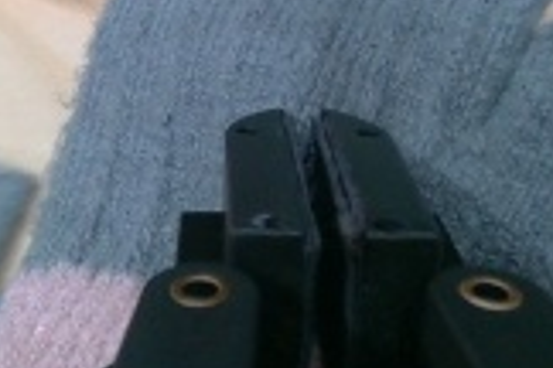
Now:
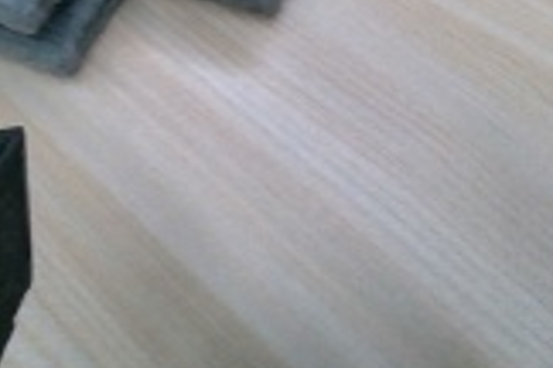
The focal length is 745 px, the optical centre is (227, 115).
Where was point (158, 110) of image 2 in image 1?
out of view
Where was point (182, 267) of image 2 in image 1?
out of view
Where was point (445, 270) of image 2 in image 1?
out of view
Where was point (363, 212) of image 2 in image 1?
out of view
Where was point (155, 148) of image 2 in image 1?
out of view
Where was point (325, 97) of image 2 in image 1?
out of view
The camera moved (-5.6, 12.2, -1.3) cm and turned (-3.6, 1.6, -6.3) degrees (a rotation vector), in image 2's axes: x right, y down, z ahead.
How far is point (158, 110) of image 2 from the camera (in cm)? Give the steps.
Same point in image 1: out of view, so can't triangulate
Depth ≈ 15.9 cm
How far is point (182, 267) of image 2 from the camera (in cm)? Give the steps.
Same point in image 1: out of view, so can't triangulate
Depth ≈ 14.1 cm
